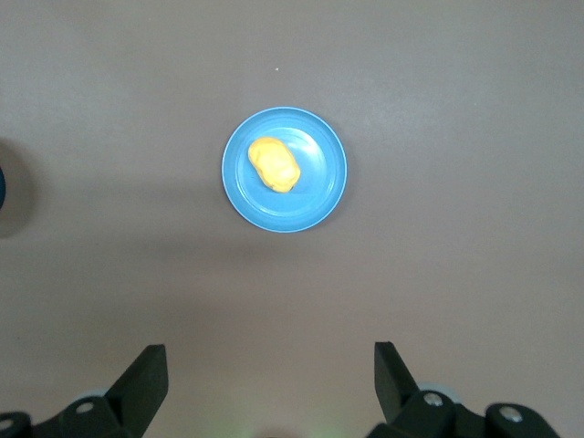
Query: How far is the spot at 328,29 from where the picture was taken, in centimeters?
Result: 52.6 centimeters
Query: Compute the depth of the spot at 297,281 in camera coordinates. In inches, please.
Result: 24.1 inches
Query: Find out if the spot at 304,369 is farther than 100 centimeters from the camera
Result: no
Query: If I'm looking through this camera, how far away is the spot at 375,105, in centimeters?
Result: 54.6 centimeters
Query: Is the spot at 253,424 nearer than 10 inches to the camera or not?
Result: no
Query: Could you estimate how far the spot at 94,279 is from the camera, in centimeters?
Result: 62.8 centimeters
